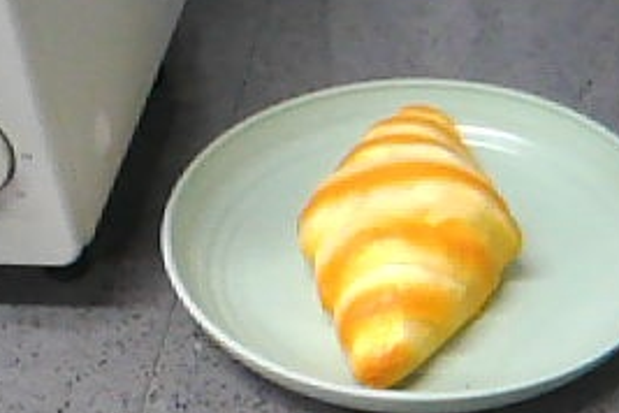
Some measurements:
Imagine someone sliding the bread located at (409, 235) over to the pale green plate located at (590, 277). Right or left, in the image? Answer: right
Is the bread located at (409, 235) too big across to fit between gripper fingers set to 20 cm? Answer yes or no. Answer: no
